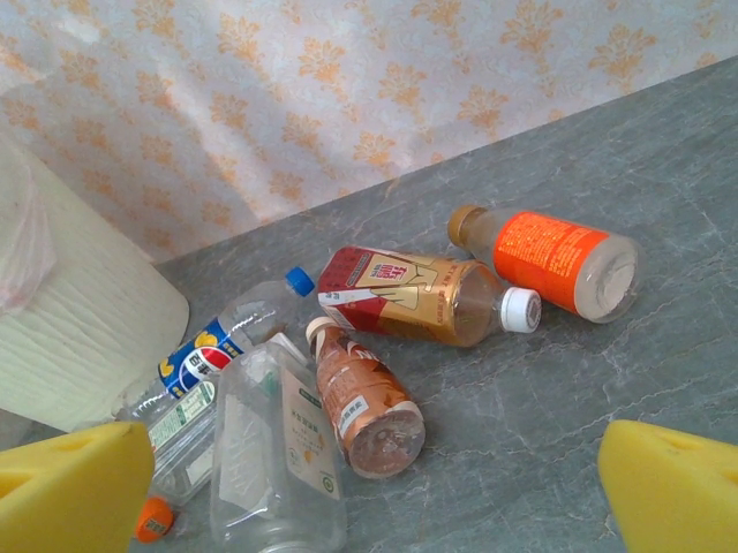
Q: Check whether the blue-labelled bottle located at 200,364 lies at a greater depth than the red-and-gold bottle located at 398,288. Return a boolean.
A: True
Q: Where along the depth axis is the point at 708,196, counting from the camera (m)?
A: About 0.333 m.
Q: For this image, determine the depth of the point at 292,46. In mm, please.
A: Approximately 492 mm.
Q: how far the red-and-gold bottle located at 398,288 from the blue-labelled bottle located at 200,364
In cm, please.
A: I'd say 22.1 cm.
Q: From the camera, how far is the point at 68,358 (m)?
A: Approximately 0.469 m.
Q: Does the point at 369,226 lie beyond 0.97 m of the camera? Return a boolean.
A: False
